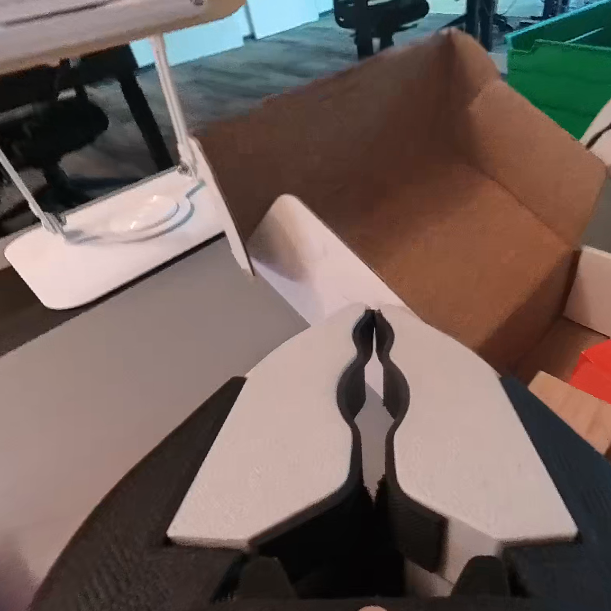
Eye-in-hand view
<question>What's the camera's distance to pixel (360,175)?</question>
<answer>20.7 cm or so.</answer>
<question>Report the depth value at pixel (414,436).</question>
<answer>Maybe 7.6 cm.</answer>
<question>Please give distance of pixel (456,408) from pixel (414,436).</question>
<answer>Straight line: 1.2 cm.</answer>
<question>Between pixel (272,384) and pixel (307,64), which is at greater depth?</question>
<answer>Pixel (307,64) is further.</answer>
<question>is pixel (181,175) behind pixel (456,408) depth-wise</question>
<answer>Yes</answer>
